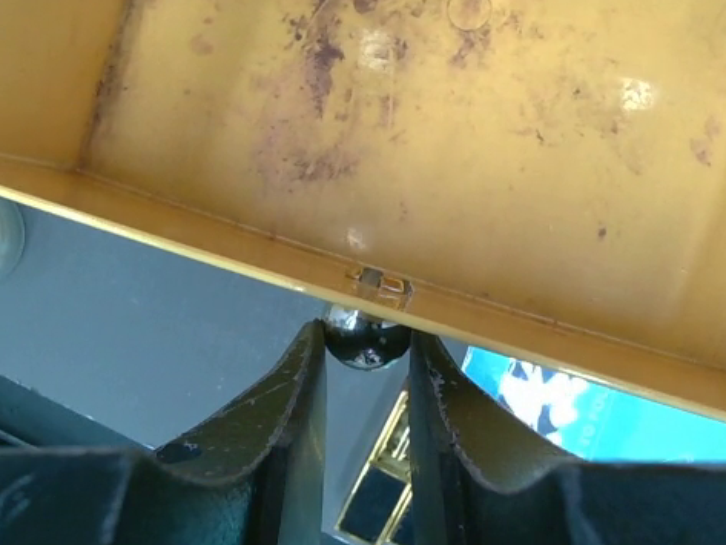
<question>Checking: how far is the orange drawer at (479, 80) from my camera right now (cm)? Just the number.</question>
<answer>17.8</answer>
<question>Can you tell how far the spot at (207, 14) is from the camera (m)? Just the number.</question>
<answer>0.183</answer>
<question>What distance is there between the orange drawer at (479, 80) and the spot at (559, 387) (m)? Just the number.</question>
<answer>0.163</answer>
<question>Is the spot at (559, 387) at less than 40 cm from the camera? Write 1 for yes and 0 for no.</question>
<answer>1</answer>
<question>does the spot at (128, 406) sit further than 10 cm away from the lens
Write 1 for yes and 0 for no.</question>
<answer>1</answer>
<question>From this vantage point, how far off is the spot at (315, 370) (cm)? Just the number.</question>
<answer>11.3</answer>
